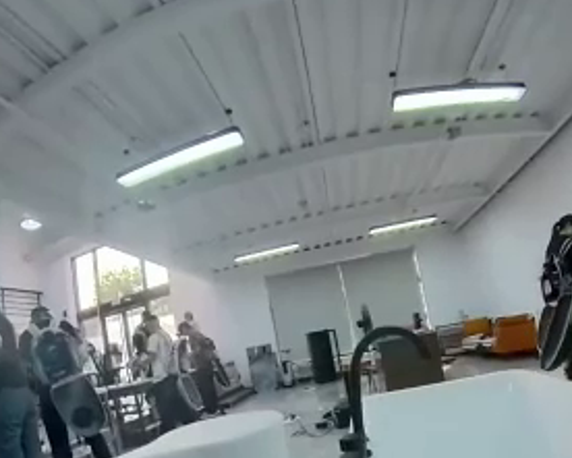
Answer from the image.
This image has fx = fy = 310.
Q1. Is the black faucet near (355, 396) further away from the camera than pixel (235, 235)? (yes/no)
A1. No.

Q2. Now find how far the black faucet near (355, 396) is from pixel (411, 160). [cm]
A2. 423

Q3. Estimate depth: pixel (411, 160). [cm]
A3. 431

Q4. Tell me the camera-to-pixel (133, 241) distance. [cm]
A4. 471

